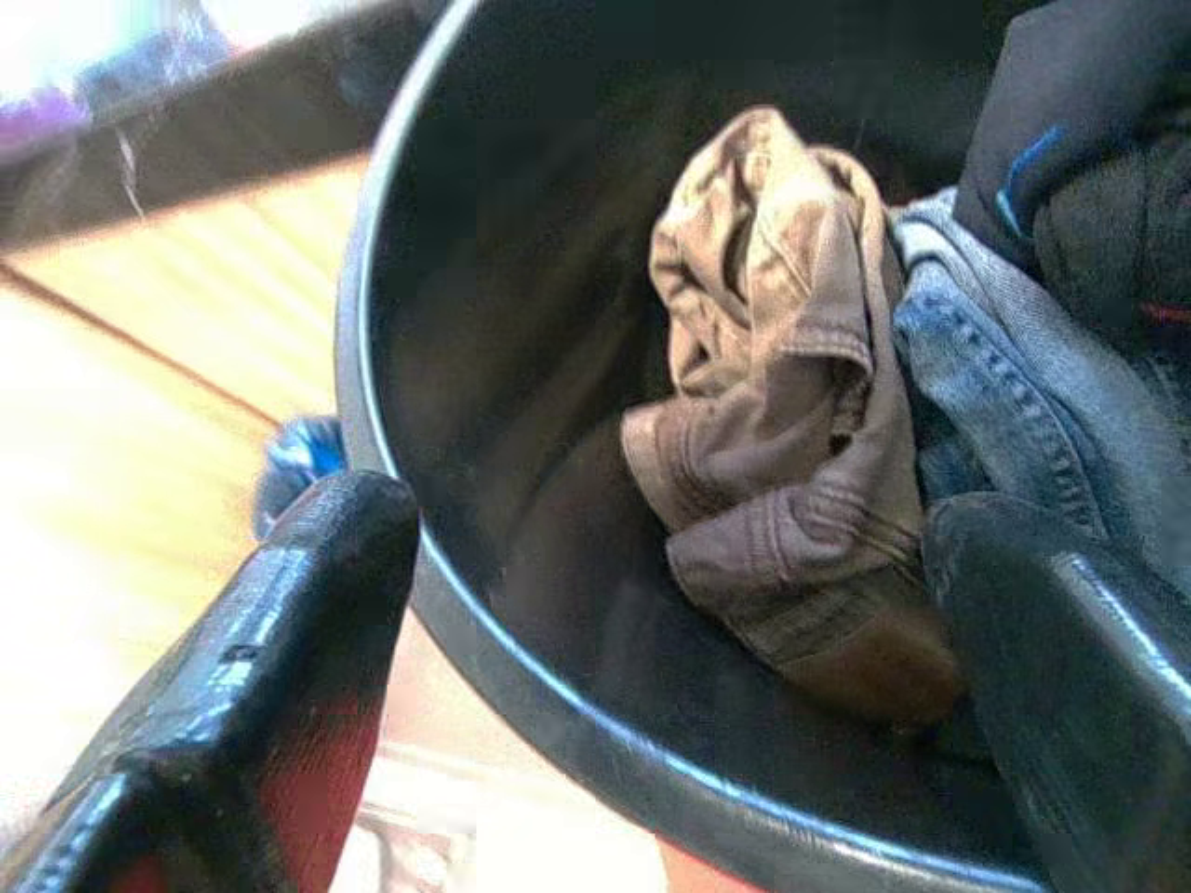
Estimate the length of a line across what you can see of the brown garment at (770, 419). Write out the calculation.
Real size ~ 20.0 cm
Edges: (726, 126), (811, 693)
Size in pixels = sqrt((811 - 726)**2 + (693 - 126)**2) = 573 px
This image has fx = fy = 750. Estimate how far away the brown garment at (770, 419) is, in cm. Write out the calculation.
Depth = focal length * real size / size in pixels = 750 * 20.0 / 573 = 26.2 cm
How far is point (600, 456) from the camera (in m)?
0.281
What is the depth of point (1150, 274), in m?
0.193
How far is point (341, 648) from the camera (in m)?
0.071
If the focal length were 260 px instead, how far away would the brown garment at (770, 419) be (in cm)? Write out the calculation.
Depth = focal length * real size / size in pixels = 260 * 20.0 / 573 = 9.1 cm
